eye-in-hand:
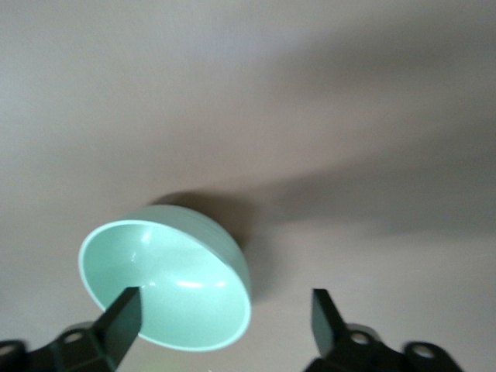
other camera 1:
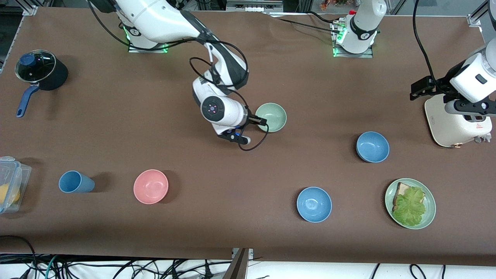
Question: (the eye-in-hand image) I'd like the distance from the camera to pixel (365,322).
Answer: 10.6 inches

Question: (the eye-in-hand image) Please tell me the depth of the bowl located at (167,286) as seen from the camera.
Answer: 10.5 inches

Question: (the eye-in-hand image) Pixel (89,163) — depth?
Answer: 9.8 inches

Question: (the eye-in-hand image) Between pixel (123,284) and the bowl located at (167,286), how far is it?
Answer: 1.4 inches

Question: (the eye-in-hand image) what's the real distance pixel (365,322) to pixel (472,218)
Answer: 5.1 inches

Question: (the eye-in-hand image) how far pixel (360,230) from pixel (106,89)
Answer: 8.4 inches

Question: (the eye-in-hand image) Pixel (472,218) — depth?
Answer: 8.0 inches

